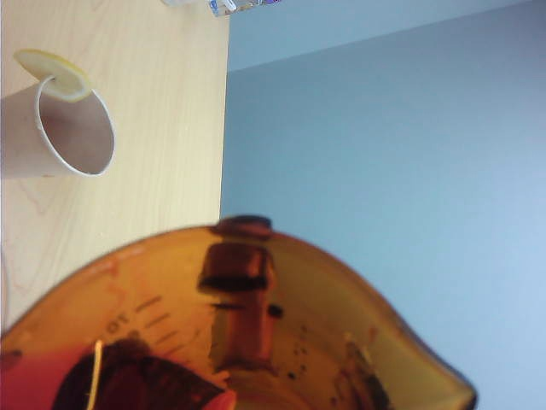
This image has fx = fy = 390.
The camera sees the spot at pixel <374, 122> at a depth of 2.13 m.
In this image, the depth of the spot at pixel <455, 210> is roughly 1.80 m.
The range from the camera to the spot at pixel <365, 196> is 1.95 m.
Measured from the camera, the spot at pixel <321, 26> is 2.33 m away.
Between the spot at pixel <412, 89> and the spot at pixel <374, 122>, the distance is 0.29 m.
